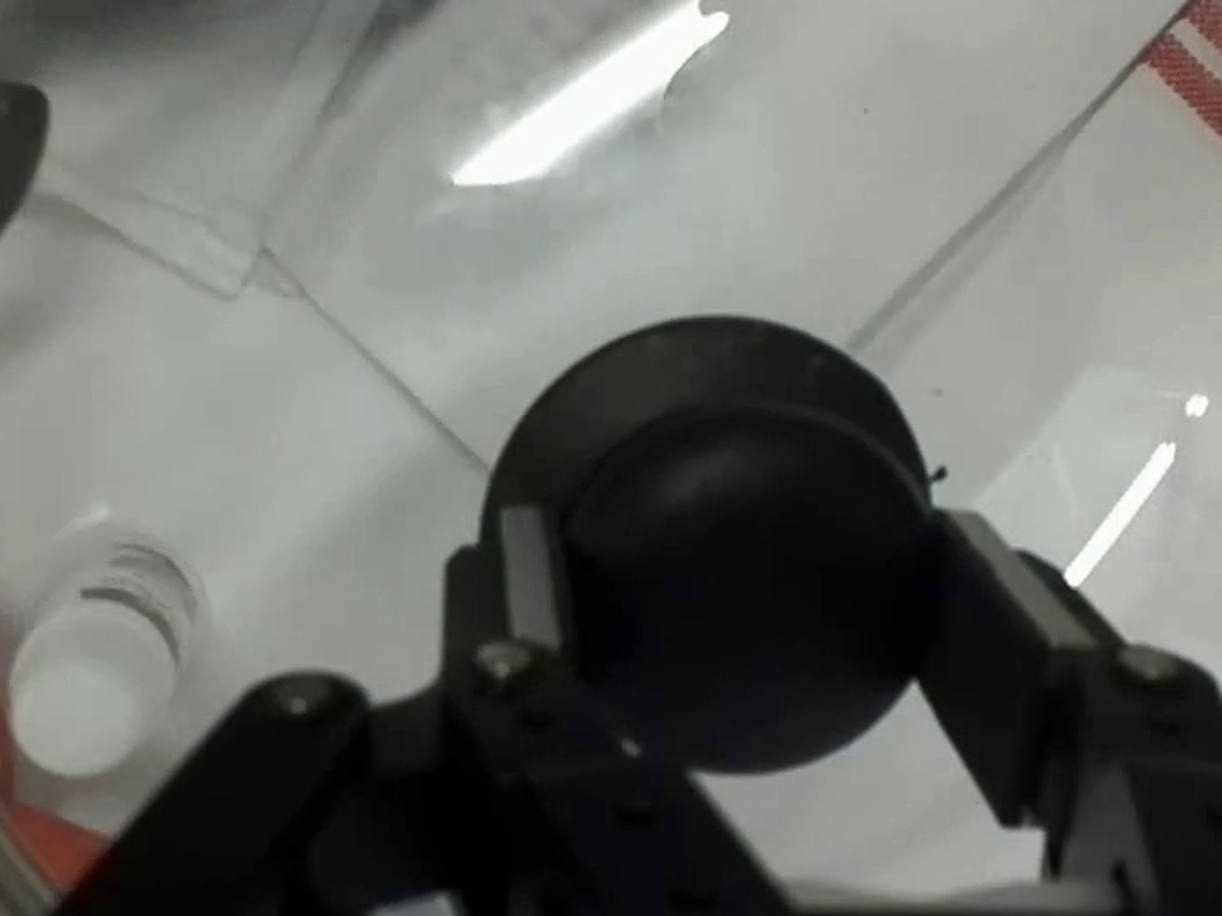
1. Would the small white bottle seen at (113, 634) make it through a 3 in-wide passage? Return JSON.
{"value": true}
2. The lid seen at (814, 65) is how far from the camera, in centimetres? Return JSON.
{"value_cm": 33.8}
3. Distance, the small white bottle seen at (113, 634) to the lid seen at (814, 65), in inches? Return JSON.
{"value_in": 8.9}
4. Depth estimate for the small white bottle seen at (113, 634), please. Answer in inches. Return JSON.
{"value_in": 12.1}
